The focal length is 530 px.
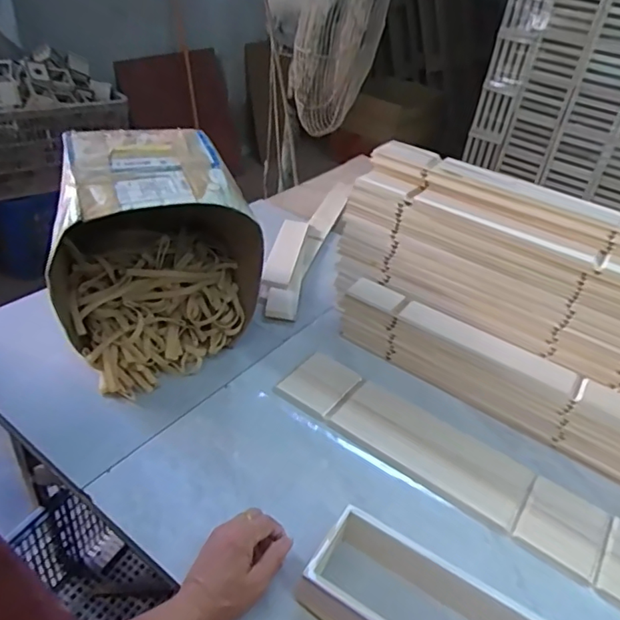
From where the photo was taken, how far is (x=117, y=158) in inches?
30.37

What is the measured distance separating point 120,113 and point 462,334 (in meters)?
1.818

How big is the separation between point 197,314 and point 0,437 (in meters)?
0.953

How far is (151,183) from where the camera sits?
746mm

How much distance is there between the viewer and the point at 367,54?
1.565 m

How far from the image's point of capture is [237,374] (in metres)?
0.837

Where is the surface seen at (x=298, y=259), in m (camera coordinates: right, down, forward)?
(-0.024, -0.107, 1.123)

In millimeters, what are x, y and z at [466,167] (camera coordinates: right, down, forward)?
(251, -228, 860)

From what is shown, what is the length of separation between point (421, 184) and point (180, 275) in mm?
430

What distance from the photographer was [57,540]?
3.755ft

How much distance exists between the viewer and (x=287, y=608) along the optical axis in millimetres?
560

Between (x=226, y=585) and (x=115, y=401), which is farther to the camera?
(x=115, y=401)

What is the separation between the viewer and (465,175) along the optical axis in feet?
2.796

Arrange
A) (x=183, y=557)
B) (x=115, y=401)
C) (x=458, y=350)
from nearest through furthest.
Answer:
(x=183, y=557)
(x=115, y=401)
(x=458, y=350)

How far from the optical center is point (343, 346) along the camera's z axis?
926 millimetres

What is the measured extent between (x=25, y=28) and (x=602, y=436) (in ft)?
7.946

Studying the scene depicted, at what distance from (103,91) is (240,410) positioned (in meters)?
1.794

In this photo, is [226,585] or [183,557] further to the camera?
[183,557]

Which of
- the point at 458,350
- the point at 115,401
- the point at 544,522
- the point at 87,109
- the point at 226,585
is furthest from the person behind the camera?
the point at 87,109

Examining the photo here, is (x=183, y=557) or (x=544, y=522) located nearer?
(x=183, y=557)

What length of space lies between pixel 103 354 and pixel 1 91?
1.475 m

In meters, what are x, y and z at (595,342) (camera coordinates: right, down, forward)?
(0.408, 0.047, 0.770)

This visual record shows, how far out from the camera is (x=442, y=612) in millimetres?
582
